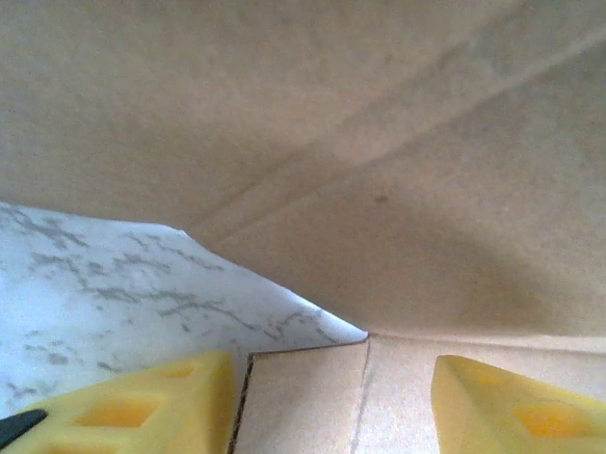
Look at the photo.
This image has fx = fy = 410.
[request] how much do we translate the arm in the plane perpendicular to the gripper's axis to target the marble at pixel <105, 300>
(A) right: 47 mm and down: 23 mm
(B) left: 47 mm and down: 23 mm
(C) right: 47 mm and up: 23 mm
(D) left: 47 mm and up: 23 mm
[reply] D
